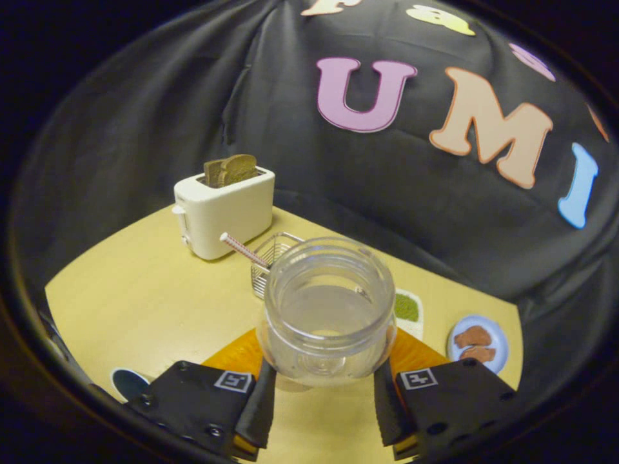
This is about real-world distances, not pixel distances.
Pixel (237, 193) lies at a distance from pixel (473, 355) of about 59.3cm.
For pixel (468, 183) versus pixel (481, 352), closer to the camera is pixel (481, 352).
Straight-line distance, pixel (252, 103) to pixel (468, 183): 87.6cm.
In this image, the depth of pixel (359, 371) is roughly 7.8cm.
